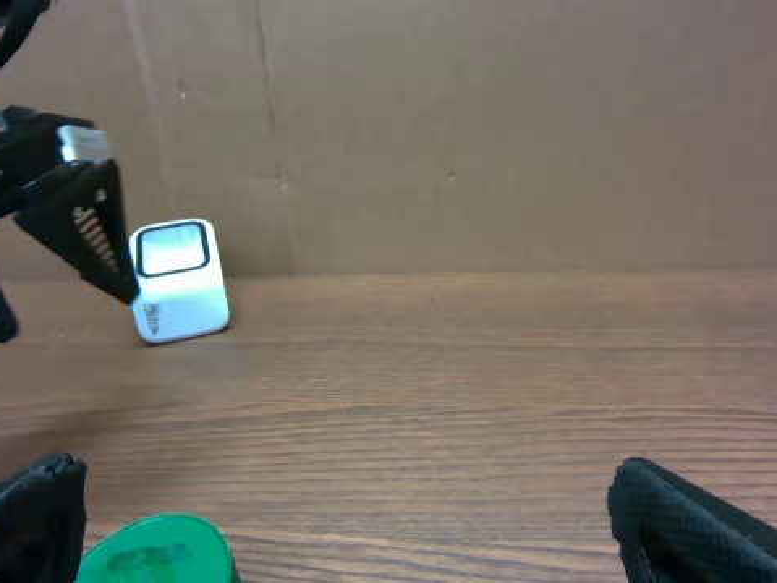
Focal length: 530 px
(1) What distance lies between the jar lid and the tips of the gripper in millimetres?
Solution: The jar lid is 154 millimeters away.
